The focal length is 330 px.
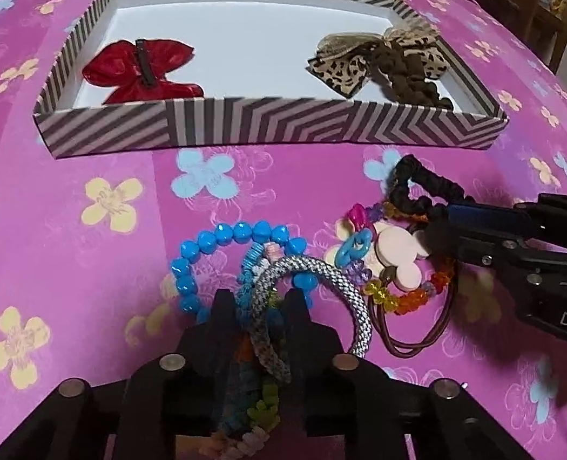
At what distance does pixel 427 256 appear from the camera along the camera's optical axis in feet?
0.56

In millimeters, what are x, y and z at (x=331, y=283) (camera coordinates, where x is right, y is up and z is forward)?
(22, -25, 150)

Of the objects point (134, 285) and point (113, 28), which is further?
point (113, 28)

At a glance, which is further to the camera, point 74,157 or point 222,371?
point 74,157

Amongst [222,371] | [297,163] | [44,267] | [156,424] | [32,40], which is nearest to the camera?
[156,424]

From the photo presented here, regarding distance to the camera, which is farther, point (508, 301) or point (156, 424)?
point (508, 301)

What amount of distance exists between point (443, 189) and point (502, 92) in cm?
24.8

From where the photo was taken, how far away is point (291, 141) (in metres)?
0.19

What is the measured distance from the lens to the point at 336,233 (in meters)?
0.17

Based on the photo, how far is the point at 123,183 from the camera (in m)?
0.16

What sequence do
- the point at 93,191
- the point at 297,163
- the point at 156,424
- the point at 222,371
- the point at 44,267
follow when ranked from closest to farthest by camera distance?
the point at 156,424 < the point at 222,371 < the point at 44,267 < the point at 93,191 < the point at 297,163

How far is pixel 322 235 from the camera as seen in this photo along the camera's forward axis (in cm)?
17.0

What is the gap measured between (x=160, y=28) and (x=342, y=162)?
0.21 meters

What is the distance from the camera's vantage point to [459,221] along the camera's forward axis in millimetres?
166

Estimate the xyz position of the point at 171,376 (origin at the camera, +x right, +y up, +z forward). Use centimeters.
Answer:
(-2.6, -3.5, 7.0)

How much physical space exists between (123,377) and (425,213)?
17.3cm

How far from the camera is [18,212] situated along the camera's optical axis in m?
0.14

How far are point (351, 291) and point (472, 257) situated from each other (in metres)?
0.06

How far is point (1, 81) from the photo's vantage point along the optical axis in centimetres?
19.1

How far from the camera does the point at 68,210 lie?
15.0 cm

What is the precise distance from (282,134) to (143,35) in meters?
0.18

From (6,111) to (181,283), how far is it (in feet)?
0.67

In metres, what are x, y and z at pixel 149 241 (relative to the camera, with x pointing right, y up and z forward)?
(-0.065, -0.006, 0.151)
